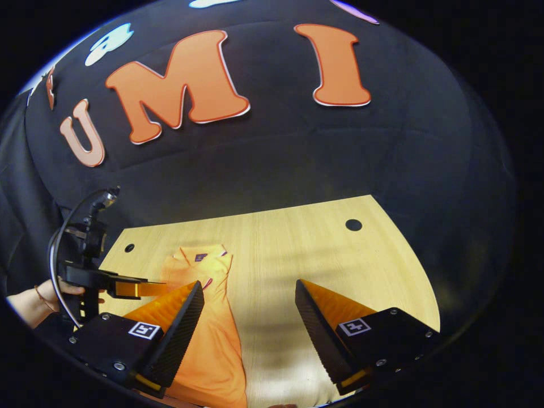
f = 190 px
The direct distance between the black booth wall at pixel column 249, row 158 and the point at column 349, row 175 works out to 32 centimeters.
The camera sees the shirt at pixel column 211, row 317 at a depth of 31 centimeters.
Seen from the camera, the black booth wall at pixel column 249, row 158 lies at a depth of 48 centimeters.
